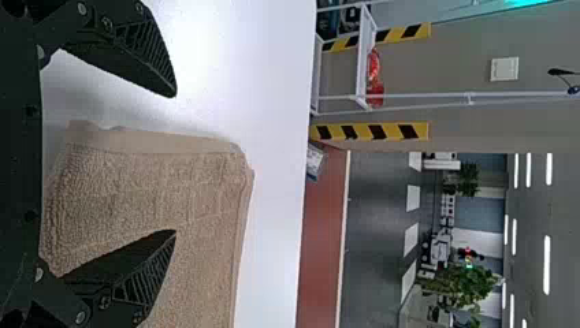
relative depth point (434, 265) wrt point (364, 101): 6.48 meters
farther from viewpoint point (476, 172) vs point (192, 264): point (476, 172)
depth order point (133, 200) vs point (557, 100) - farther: point (557, 100)
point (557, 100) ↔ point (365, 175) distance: 2.25 meters
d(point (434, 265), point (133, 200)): 9.44 meters
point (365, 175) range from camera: 3.61 meters
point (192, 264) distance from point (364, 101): 1.62 meters
